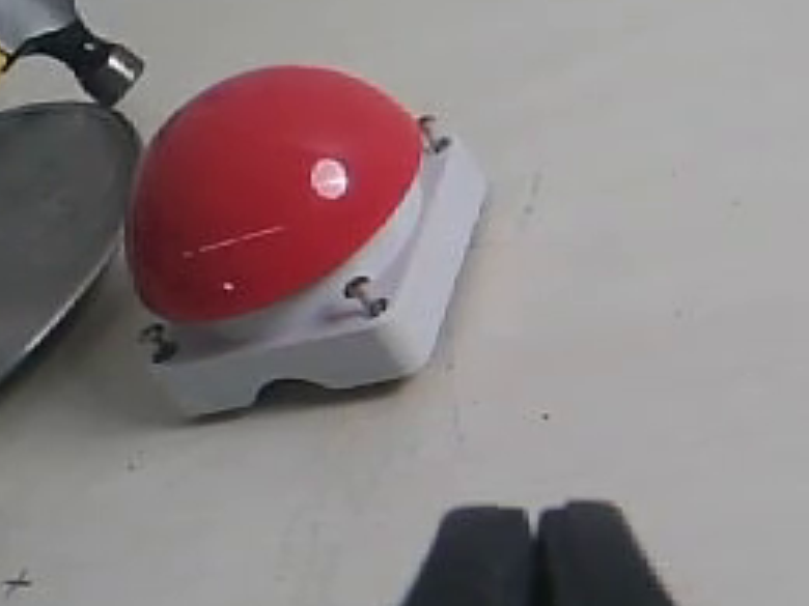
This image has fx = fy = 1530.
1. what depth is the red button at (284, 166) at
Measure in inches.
In camera coordinates, the red button at (284, 166) has a depth of 16.2 in.
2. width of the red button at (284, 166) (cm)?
Side to side, the width of the red button at (284, 166) is about 8.6 cm.
